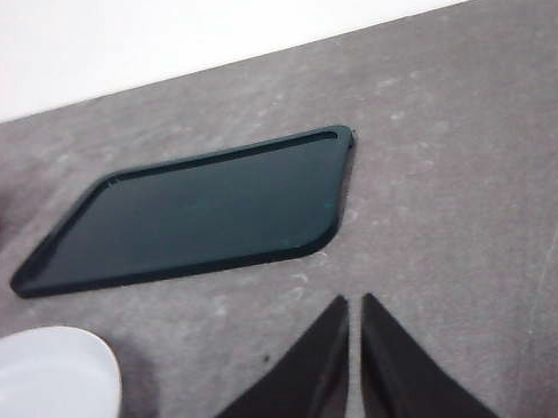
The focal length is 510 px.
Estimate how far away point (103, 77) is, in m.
0.770
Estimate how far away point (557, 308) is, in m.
0.250
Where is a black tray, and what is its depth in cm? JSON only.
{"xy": [194, 212], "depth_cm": 41.7}
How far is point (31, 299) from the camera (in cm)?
38.8
